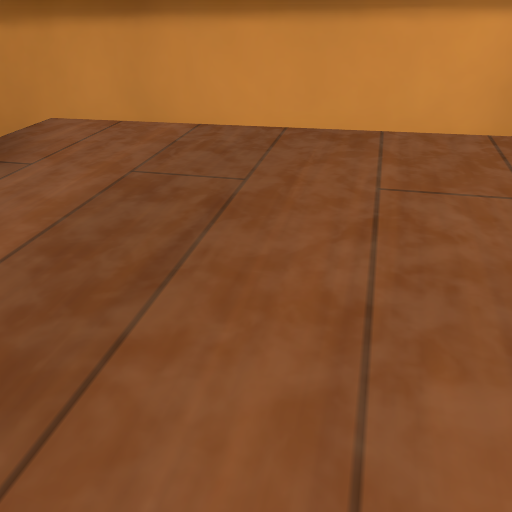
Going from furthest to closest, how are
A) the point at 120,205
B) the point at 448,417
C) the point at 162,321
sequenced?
the point at 120,205
the point at 162,321
the point at 448,417

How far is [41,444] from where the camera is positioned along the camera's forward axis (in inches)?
7.60

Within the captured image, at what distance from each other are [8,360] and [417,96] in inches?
27.78

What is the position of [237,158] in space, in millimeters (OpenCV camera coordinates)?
(-23, -121, 528)

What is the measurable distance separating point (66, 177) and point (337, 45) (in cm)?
48.8

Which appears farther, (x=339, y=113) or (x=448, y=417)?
(x=339, y=113)

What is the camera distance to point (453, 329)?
250 millimetres

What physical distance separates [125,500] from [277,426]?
0.231 feet

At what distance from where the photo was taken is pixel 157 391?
0.713 ft

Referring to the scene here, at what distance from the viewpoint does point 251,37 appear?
734 mm

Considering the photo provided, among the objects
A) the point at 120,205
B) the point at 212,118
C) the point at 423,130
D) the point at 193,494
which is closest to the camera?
the point at 193,494

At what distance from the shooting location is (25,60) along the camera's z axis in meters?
0.87

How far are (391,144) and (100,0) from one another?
23.42 inches

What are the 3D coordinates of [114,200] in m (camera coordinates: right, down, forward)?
(-0.142, -0.056, 0.428)

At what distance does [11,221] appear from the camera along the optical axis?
1.290 feet

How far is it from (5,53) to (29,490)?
0.96 metres

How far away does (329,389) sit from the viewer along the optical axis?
0.21m

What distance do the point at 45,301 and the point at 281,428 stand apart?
18.4 cm

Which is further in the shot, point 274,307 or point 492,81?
point 492,81

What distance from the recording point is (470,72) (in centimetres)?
67.5

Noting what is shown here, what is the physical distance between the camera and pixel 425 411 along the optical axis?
0.663 feet

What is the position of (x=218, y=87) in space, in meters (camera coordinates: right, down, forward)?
(-0.070, -0.314, 0.792)

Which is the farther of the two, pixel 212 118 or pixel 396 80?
pixel 212 118
